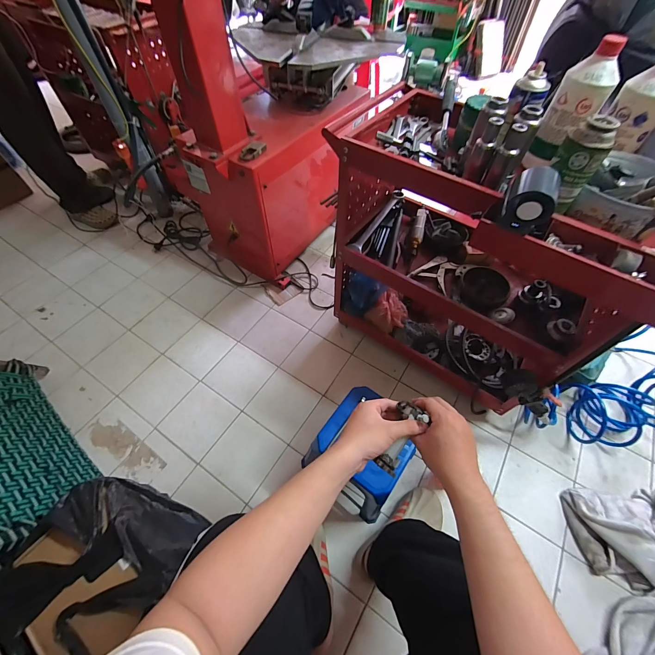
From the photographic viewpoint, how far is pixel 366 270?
0.96 metres

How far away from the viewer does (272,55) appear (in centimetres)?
105.2

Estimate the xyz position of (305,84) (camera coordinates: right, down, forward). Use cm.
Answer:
(-8.3, -89.3, 111.5)

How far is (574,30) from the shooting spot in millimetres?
1048

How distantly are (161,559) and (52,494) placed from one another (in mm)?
341

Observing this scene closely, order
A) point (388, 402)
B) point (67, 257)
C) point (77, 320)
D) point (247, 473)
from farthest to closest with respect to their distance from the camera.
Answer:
point (67, 257) → point (77, 320) → point (247, 473) → point (388, 402)

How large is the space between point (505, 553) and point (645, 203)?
588mm

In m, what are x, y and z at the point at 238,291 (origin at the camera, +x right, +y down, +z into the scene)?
(-0.399, -0.161, 1.364)

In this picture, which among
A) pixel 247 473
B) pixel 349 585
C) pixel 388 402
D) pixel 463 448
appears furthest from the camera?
pixel 247 473

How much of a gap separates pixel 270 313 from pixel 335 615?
980mm

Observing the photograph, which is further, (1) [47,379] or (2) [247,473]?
(1) [47,379]

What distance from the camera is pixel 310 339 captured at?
1.23 metres

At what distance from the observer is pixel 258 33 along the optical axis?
1.18 meters

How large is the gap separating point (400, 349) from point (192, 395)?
775 mm

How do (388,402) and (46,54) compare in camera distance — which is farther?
(46,54)

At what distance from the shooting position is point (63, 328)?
126.2cm

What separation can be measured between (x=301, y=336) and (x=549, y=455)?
3.128 ft

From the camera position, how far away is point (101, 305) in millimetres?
1338

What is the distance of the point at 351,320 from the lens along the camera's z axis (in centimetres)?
117.5

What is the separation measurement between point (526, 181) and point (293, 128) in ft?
3.09

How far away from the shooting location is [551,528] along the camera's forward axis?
0.90 m

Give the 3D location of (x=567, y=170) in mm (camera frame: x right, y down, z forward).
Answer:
(382, -249, 482)

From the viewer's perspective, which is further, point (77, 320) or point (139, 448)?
point (77, 320)
